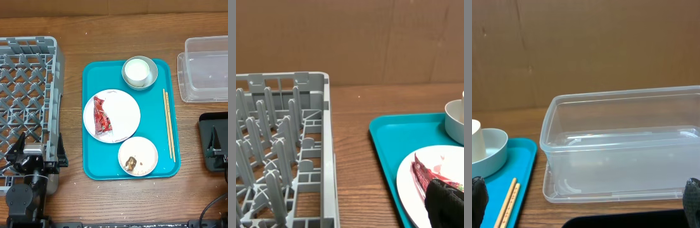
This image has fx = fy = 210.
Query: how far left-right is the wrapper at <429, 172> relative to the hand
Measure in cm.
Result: right: 13.9
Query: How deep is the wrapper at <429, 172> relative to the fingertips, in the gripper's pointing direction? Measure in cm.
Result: 14.7
